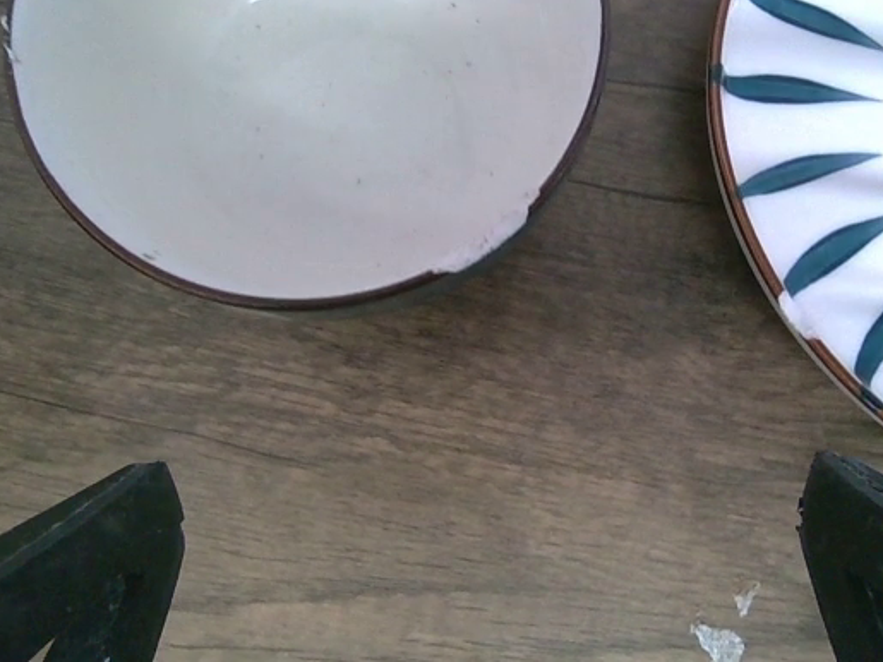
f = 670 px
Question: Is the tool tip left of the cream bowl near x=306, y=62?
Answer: no

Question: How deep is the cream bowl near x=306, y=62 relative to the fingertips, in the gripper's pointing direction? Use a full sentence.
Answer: Looking down the gripper's axis, the fingertips are behind the cream bowl near x=306, y=62 by 11.2 cm.

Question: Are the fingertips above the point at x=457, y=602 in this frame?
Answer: Yes.

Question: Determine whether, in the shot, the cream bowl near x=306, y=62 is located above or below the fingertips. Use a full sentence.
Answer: The cream bowl near x=306, y=62 appears above the fingertips in the shot.

